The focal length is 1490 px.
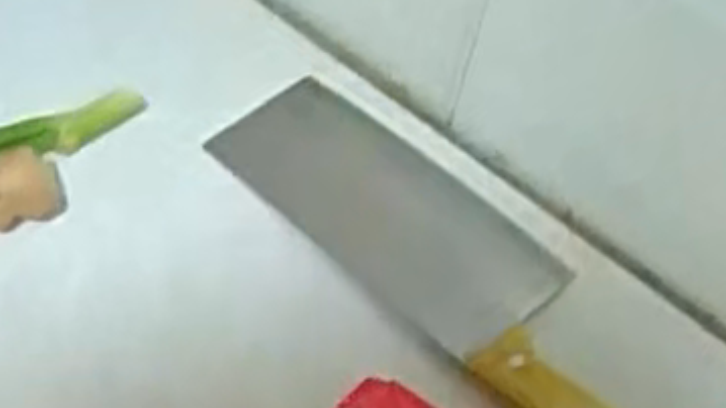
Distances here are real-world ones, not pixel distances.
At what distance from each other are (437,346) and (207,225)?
0.125 metres

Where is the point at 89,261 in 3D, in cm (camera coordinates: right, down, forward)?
(-13.0, 2.7, 70.2)

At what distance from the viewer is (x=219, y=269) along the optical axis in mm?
710

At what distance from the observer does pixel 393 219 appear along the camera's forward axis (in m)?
0.727

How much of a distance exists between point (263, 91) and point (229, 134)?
0.039m

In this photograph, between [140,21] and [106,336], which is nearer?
[106,336]

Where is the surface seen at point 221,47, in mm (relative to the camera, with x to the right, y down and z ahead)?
(-73, -81, 774)

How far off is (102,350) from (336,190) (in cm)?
13.9

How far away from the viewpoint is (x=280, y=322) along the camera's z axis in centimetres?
70.1

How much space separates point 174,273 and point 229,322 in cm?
3.5

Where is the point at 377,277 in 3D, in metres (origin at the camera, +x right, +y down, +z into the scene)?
(0.007, 0.035, 0.715)

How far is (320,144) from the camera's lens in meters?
0.742

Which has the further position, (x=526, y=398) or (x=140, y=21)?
(x=140, y=21)

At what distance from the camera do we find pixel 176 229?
2.346ft

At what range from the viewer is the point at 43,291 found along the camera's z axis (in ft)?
2.270

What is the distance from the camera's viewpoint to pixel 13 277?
690 mm

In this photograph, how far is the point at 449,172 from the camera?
2.426 ft

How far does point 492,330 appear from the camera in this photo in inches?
27.68

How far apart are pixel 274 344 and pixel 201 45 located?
0.169 m

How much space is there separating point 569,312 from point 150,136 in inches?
8.60

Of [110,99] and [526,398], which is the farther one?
[110,99]
